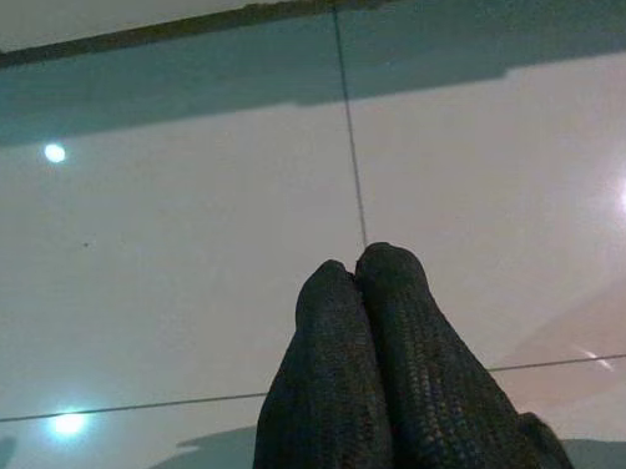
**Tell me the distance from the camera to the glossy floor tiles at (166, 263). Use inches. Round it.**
26 inches

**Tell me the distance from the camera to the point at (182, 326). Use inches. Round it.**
26 inches

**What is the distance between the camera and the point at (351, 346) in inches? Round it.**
3 inches

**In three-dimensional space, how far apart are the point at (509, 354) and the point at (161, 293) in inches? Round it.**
17 inches

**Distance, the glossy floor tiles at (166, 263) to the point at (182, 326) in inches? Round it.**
3 inches

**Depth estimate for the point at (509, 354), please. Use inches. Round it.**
24 inches

